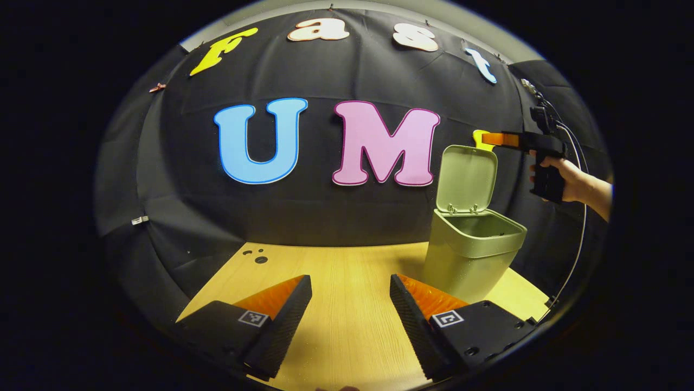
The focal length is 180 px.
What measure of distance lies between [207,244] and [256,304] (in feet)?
2.674

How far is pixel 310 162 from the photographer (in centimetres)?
50.7

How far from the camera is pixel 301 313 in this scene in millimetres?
105

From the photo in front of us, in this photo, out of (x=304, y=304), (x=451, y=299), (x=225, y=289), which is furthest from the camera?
(x=225, y=289)

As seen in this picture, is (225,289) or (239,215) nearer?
(225,289)

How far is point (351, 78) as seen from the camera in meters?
0.396

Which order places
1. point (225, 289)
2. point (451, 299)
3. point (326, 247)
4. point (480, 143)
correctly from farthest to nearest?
point (326, 247) > point (480, 143) > point (225, 289) > point (451, 299)

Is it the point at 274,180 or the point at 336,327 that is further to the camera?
the point at 274,180

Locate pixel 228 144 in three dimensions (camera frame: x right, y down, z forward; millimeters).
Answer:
(-396, -216, 447)

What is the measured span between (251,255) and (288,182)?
404mm

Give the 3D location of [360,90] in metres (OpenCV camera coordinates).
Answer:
(0.036, -0.370, 0.415)

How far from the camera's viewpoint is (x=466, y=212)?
404 millimetres

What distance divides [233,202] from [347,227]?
44.5cm

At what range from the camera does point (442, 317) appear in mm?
61

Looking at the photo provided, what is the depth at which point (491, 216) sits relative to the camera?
1.157 feet

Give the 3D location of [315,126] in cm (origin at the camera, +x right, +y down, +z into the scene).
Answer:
(-9.5, -24.8, 45.8)

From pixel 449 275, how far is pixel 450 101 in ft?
1.957

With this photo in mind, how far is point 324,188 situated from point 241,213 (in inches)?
13.63

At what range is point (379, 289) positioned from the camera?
468 mm

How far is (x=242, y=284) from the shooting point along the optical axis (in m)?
0.436

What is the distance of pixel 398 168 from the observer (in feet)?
1.728

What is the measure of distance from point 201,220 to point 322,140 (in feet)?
2.104
